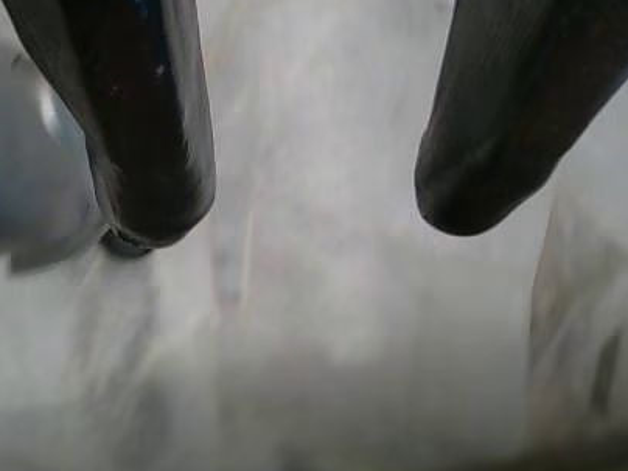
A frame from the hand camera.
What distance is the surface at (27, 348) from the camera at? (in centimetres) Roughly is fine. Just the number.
57
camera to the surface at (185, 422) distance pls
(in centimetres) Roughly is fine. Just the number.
61
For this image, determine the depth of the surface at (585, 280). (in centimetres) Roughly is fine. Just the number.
72
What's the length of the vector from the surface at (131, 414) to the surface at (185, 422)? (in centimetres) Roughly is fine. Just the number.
5
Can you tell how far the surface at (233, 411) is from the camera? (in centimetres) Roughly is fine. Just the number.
62
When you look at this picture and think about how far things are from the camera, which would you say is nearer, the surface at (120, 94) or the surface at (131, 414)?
surface at (120, 94)
